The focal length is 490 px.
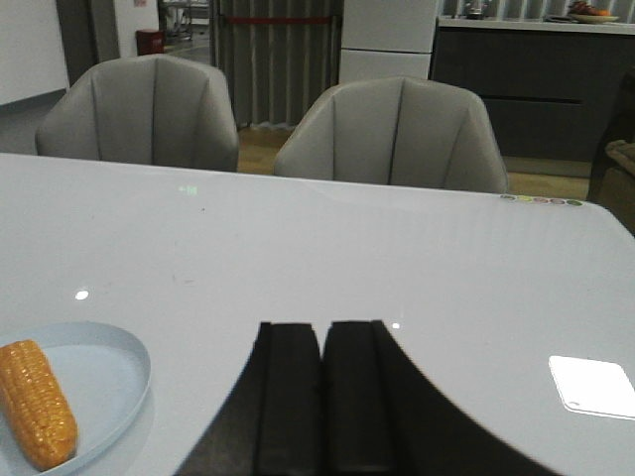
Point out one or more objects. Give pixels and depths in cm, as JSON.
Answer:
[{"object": "plate", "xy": [120, 365], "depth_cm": 46.2}, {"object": "corn", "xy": [39, 401], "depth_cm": 36.7}]

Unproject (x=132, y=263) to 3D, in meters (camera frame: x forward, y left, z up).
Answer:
(0.630, 0.234, -0.047)

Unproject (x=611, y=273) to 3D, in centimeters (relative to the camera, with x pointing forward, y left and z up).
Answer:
(65.0, -39.2, -6.2)

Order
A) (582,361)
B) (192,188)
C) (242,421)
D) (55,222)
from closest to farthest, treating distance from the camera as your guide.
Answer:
(242,421) < (582,361) < (55,222) < (192,188)

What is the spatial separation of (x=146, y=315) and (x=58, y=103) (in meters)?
0.864

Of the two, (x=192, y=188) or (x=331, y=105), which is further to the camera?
(x=331, y=105)

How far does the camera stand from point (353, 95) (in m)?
1.054

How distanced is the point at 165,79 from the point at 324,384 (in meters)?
1.244

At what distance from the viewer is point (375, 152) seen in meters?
1.065

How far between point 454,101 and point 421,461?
3.323ft

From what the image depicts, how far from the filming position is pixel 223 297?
56.8 cm

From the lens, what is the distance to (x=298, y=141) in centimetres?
102.8

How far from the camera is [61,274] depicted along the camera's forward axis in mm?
603

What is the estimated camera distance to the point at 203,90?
1.177m

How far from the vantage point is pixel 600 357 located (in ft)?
1.628

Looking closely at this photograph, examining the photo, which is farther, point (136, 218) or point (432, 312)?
point (136, 218)

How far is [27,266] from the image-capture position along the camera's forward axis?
616 mm

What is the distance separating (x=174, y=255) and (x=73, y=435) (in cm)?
31.5
